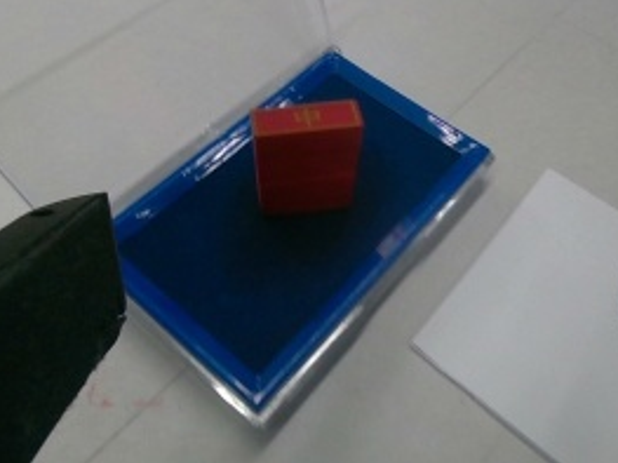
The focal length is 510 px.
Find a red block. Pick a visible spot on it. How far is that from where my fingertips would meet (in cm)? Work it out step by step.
Where the fingertips would meet: pixel (361, 236), depth: about 10.8 cm
Red block: pixel (306, 156), depth: about 15.9 cm
Ahead = object depth - fingertip depth = 15.9 - 10.8 = 5.1 cm
Right of the fingertips: about -1.5 cm
Down from the fingertips: about -2.7 cm
Total distance = sqrt(ahead^2 + right^2 + down^2) = sqrt(5.1^2 + (-1.5)^2 + (-2.7)^2) = 6.0 cm
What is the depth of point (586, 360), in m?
0.18
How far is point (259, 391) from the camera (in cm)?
15.2
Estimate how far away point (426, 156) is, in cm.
20.0
